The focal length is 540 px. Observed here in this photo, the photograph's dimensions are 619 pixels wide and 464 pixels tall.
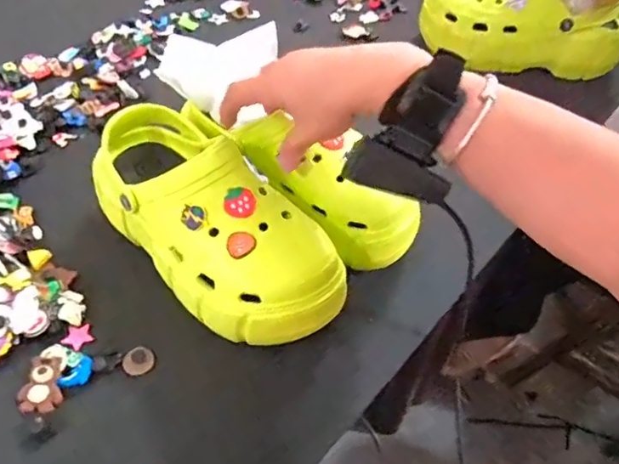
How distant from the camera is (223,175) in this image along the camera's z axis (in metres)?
0.43

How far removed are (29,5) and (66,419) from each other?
0.64m

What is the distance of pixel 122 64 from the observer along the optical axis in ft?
2.26

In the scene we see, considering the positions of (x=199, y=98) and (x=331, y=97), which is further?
(x=199, y=98)

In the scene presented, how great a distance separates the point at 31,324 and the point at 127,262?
102 millimetres

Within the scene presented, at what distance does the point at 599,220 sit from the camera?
32.9 centimetres

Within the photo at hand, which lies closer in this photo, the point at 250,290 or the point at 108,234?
the point at 250,290

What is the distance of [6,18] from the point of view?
0.75 m

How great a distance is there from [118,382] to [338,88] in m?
0.28

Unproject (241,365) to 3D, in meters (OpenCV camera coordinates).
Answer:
(-0.059, 0.117, 0.475)

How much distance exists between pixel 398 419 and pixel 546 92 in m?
0.74

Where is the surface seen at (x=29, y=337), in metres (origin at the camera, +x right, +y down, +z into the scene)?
(-0.231, 0.087, 0.442)

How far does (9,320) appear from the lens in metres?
0.44

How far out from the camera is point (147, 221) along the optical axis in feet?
1.48

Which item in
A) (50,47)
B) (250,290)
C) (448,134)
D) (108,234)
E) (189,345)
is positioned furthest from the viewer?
(50,47)

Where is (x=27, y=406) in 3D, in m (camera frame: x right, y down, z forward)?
(-0.214, 0.133, 0.407)

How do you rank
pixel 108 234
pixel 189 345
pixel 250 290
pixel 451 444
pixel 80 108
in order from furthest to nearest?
pixel 451 444 > pixel 80 108 > pixel 108 234 > pixel 189 345 > pixel 250 290

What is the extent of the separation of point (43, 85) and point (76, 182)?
0.17 m

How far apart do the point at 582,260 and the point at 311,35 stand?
1.765ft

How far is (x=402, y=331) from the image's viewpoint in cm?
49.1

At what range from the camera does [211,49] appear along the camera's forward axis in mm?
512

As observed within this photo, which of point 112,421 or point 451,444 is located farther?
point 451,444

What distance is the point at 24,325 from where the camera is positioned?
44.0 centimetres
